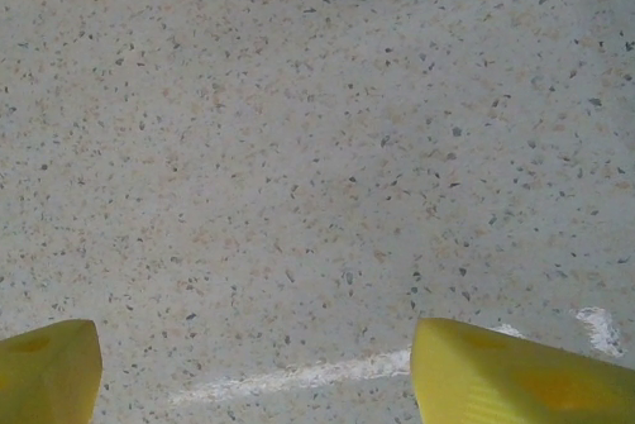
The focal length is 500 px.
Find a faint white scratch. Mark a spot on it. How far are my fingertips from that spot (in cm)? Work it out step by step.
Where the fingertips would meet: at (254, 344), depth ≈ 9.3 cm
Faint white scratch: at (604, 333), depth ≈ 19.0 cm
Forward = object depth - fingertip depth = 19.0 - 9.3 = 9.7 cm
Right of the fingertips ≈ 13.7 cm
Down from the fingertips ≈ 3.2 cm
Straight-line distance = √(forward² + right² + down²) = √(9.7² + 13.7² + 3.2²) = 17.1 cm
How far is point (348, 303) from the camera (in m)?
0.219
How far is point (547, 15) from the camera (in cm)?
19.0
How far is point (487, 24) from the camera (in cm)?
19.7
